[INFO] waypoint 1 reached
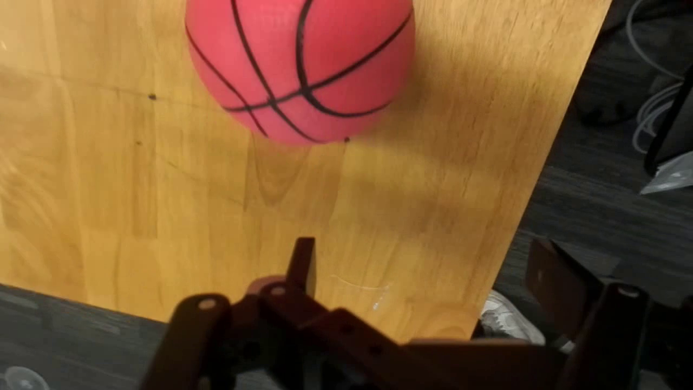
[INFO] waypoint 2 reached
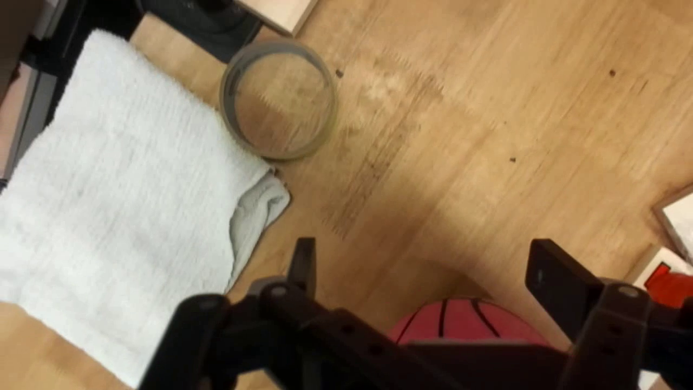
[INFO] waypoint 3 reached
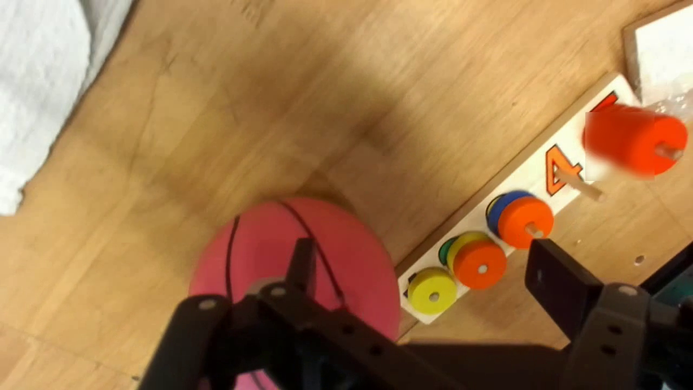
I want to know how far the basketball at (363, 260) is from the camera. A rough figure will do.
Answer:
20 cm
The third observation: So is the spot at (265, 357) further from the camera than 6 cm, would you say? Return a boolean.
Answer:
True
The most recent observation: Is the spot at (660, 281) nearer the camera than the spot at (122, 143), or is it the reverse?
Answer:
The spot at (122, 143)
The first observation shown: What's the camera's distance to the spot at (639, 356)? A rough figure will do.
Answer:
8 cm
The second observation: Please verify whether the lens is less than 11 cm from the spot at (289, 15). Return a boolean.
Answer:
False
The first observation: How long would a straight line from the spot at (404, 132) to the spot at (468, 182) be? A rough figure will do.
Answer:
6 cm
